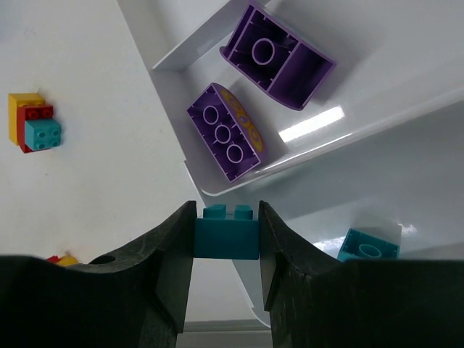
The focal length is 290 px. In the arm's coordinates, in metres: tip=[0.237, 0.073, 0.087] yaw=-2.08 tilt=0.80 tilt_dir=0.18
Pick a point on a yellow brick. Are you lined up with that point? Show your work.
Yellow brick: pixel (17, 99)
Spot straight below the gripper: (227, 208)
Offset right in the picture ~ -0.326 m
Offset up in the picture ~ 0.049 m
Picture right, in the arm's axes = (cos(yaw), sin(yaw)) = (cos(-2.08), sin(-2.08)) = (-0.487, -0.873)
Picture up, in the arm's axes = (-sin(yaw), cos(yaw)) = (0.873, -0.487)
Move = offset right * picture right + offset up * picture up = -0.326 * (-0.487, -0.873) + 0.049 * (0.873, -0.487) = (0.202, 0.261) m
New position = tip + move = (0.237, 0.073) + (0.202, 0.261) = (0.439, 0.334) m
Distance to move = sqrt(0.202**2 + 0.261**2) = 0.330 m
Lined up (within 0.02 m)? 0.330 >= 0.02, so no
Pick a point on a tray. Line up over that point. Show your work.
Tray: pixel (399, 72)
Spot straight below the gripper: (227, 208)
Offset right in the picture ~ 0.064 m
Offset up in the picture ~ 0.069 m
Picture right, in the arm's axes = (cos(yaw), sin(yaw)) = (cos(-2.08), sin(-2.08)) = (-0.487, -0.873)
Picture up, in the arm's axes = (-sin(yaw), cos(yaw)) = (0.873, -0.487)
Move = offset right * picture right + offset up * picture up = 0.064 * (-0.487, -0.873) + 0.069 * (0.873, -0.487) = (0.029, -0.089) m
New position = tip + move = (0.237, 0.073) + (0.029, -0.089) = (0.266, -0.016) m
Distance to move = sqrt(0.029**2 + (-0.089)**2) = 0.094 m
Lined up before moving (within 0.02 m)? 0.094 >= 0.02, so no
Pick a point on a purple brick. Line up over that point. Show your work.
Purple brick: pixel (287, 68)
Spot straight below the gripper: (227, 208)
Offset right in the picture ~ 0.018 m
Offset up in the picture ~ 0.070 m
Picture right, in the arm's axes = (cos(yaw), sin(yaw)) = (cos(-2.08), sin(-2.08)) = (-0.487, -0.873)
Picture up, in the arm's axes = (-sin(yaw), cos(yaw)) = (0.873, -0.487)
Move = offset right * picture right + offset up * picture up = 0.018 * (-0.487, -0.873) + 0.070 * (0.873, -0.487) = (0.052, -0.050) m
New position = tip + move = (0.237, 0.073) + (0.052, -0.050) = (0.289, 0.023) m
Distance to move = sqrt(0.052**2 + (-0.050)**2) = 0.072 m
Lined up before moving (within 0.02 m)? 0.072 >= 0.02, so no
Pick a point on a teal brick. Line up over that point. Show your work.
Teal brick: pixel (42, 133)
Spot straight below the gripper: (227, 208)
Offset right in the picture ~ -0.300 m
Offset up in the picture ~ 0.010 m
Picture right, in the arm's axes = (cos(yaw), sin(yaw)) = (cos(-2.08), sin(-2.08)) = (-0.487, -0.873)
Picture up, in the arm's axes = (-sin(yaw), cos(yaw)) = (0.873, -0.487)
Move = offset right * picture right + offset up * picture up = -0.300 * (-0.487, -0.873) + 0.010 * (0.873, -0.487) = (0.155, 0.257) m
New position = tip + move = (0.237, 0.073) + (0.155, 0.257) = (0.392, 0.330) m
Distance to move = sqrt(0.155**2 + 0.257**2) = 0.300 m
Lined up before moving (within 0.02 m)? 0.300 >= 0.02, so no
